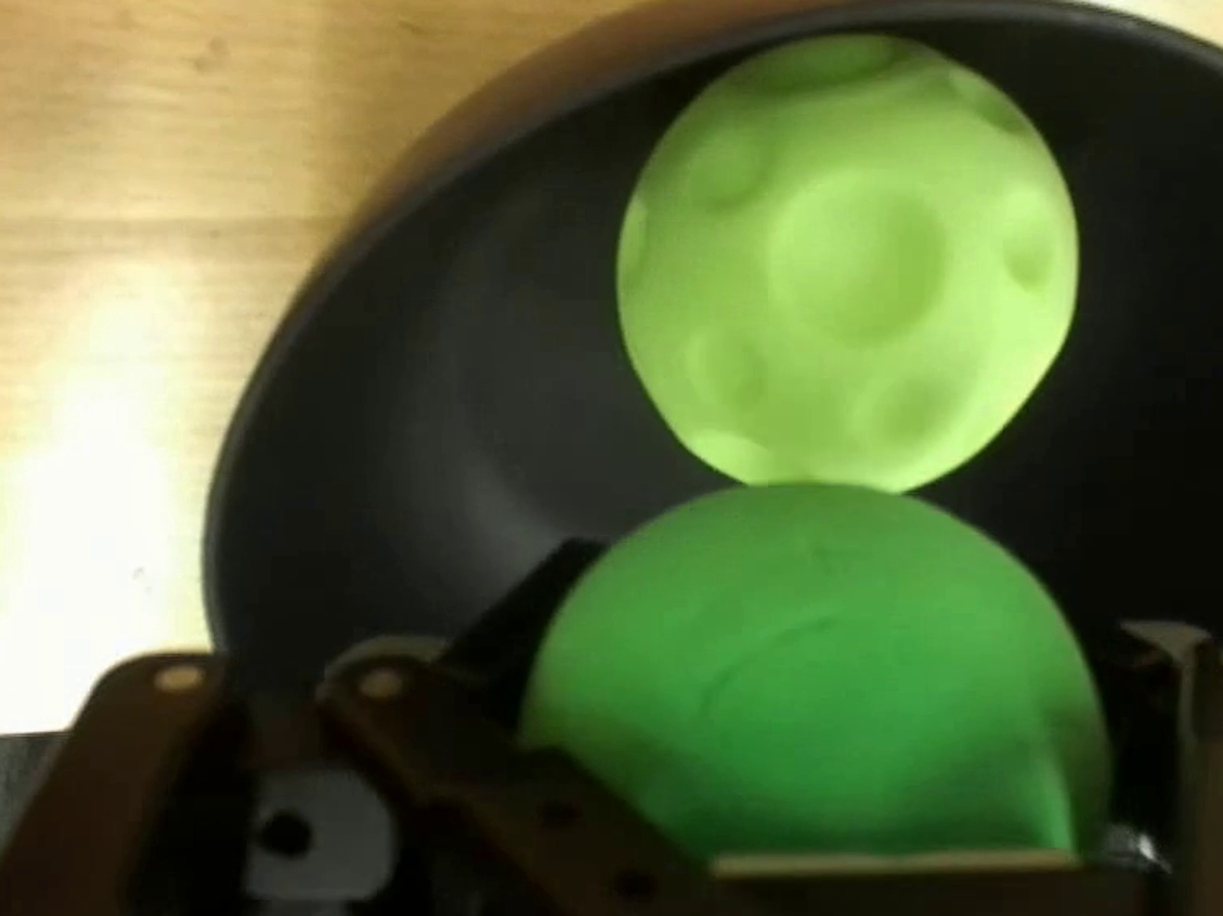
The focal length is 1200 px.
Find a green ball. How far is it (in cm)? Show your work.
Location: (809, 675)
Edge pixels: (533, 675), (1085, 666)
Apparent size = sqrt((1085 - 533)**2 + (675 - 666)**2) = 552 px
Physical size ~ 5.7 cm
Distance from the camera = focal length * physical size / apparent size = 1200 * 5.7 / 552 = 12.4 cm
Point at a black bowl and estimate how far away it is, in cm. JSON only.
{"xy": [447, 439], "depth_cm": 22.8}
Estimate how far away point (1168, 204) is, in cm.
19.1
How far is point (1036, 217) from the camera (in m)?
0.179
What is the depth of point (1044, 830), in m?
0.112
